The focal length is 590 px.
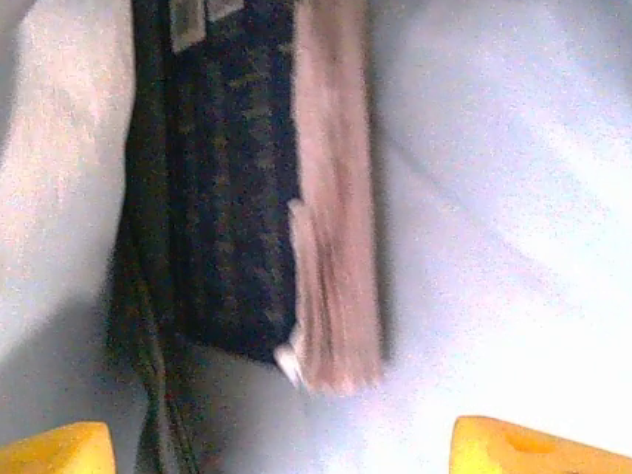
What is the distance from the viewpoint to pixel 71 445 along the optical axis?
0.257 feet

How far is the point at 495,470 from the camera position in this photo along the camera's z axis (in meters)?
0.077

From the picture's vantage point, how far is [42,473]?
70 millimetres

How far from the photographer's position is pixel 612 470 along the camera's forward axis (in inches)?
2.93

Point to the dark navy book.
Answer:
[237, 124]
